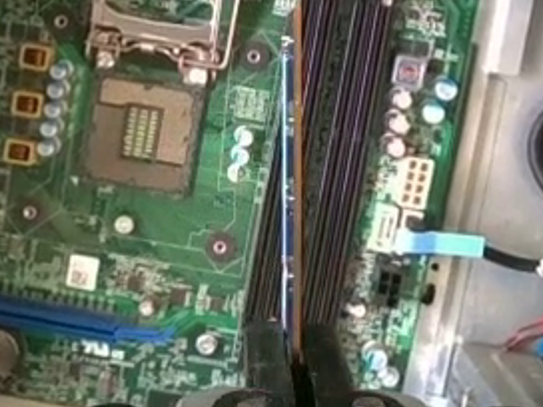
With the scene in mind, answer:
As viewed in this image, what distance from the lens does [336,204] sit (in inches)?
11.93

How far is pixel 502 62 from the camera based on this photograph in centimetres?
30.4

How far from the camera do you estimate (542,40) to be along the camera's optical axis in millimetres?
313

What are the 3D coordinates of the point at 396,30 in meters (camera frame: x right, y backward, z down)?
(0.047, -0.296, -0.066)

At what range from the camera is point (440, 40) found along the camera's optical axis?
0.977 feet

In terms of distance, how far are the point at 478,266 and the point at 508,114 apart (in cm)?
6.3

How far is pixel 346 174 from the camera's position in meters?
0.301

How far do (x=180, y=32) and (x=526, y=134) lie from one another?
5.68 inches

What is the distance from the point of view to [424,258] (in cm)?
31.4

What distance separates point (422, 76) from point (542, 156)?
61mm

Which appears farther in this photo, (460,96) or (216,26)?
(460,96)

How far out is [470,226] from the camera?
0.326m

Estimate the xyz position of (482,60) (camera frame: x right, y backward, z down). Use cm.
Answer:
(8.2, -30.6, -5.6)

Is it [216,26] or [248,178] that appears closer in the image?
[216,26]

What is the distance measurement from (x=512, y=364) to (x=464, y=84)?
109 millimetres

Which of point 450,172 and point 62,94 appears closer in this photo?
point 62,94

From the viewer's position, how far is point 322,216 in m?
0.305

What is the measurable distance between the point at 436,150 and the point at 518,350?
0.089 meters

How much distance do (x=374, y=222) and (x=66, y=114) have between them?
0.410ft

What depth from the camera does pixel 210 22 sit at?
29.1 centimetres

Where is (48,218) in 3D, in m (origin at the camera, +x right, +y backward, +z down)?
(-0.087, -0.307, 0.005)
